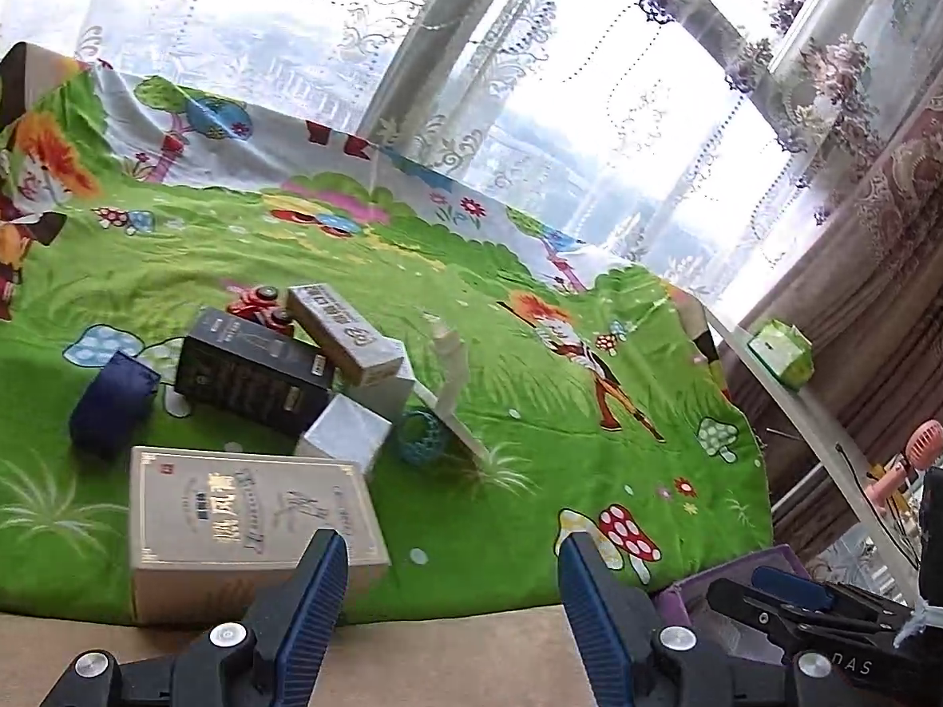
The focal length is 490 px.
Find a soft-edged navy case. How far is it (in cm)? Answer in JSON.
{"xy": [109, 404], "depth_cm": 19.0}
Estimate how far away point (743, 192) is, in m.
0.790
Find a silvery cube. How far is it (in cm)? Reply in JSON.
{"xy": [343, 435], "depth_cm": 23.3}
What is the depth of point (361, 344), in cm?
26.6
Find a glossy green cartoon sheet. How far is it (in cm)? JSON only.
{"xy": [539, 467], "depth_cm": 36.6}
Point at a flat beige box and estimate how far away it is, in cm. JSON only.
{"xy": [243, 539], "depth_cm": 15.5}
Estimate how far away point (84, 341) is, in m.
0.231
